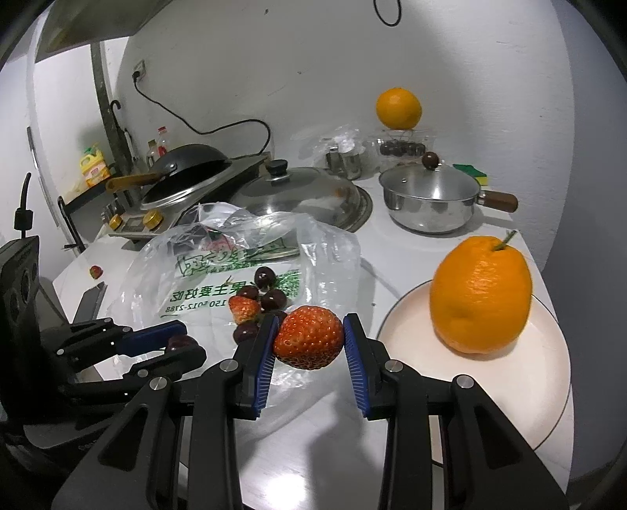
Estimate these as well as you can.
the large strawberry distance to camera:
4.0 inches
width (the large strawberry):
1.2 inches
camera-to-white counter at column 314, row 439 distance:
5.8 inches
